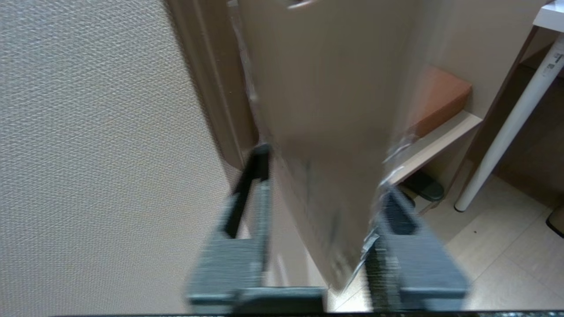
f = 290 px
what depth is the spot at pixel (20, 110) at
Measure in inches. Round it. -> 4 inches.
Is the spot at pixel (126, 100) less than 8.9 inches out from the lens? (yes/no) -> Yes.
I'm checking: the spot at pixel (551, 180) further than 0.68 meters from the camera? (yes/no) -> Yes.
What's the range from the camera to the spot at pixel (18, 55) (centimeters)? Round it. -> 10 centimeters.
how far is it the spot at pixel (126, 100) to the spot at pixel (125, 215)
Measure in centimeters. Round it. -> 7 centimeters.
